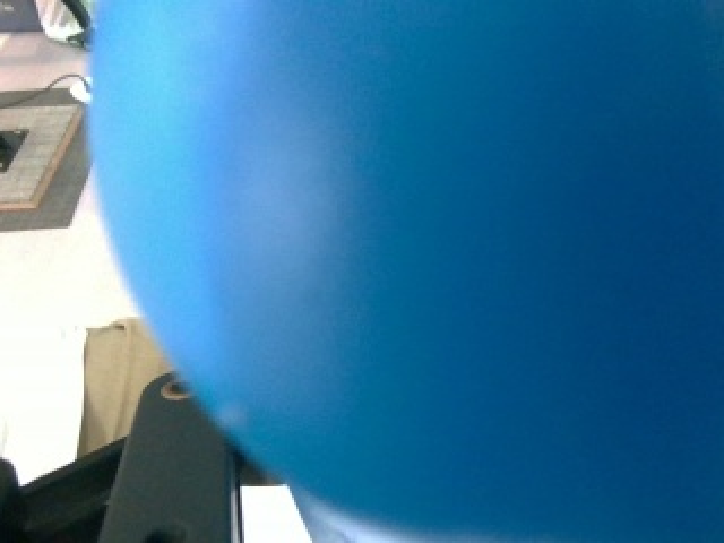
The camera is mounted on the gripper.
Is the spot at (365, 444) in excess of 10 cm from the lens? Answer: no
